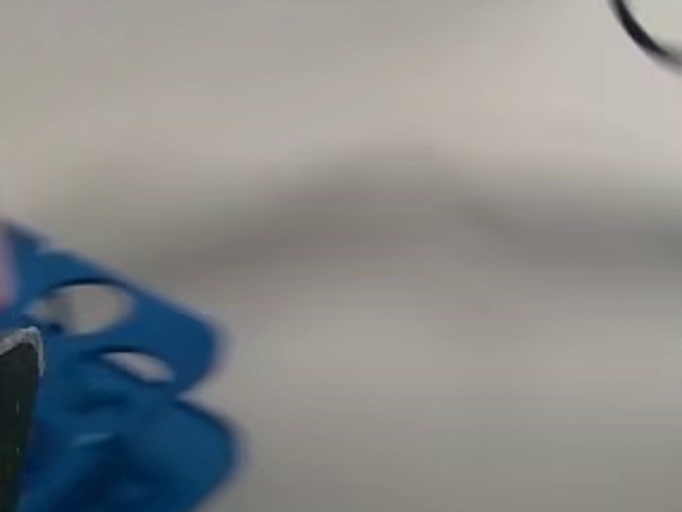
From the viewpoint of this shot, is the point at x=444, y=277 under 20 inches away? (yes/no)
yes
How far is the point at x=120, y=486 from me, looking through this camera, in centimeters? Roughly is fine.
26 centimeters
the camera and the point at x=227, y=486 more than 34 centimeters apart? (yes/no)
no
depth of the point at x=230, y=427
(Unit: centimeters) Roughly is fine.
28 centimeters
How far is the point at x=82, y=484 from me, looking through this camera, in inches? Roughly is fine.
10 inches
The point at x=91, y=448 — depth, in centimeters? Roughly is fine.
22 centimeters
